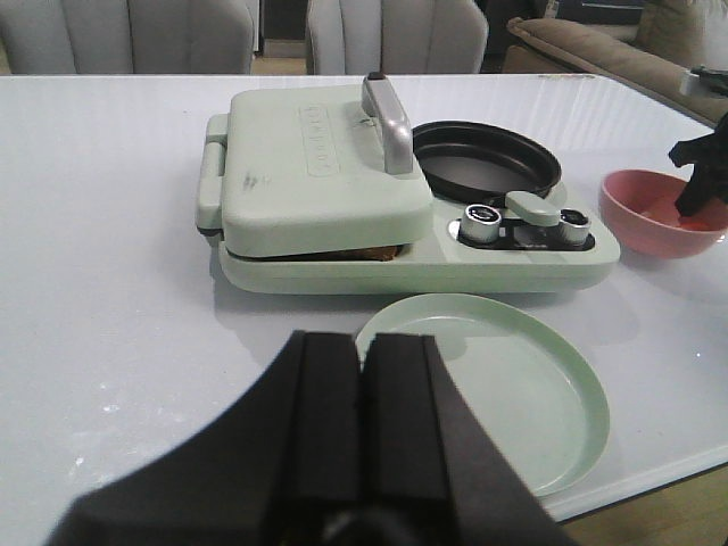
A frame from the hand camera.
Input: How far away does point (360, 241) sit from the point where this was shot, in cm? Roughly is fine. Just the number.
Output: 41
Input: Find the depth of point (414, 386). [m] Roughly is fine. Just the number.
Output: 0.09
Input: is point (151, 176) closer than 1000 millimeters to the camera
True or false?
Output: True.
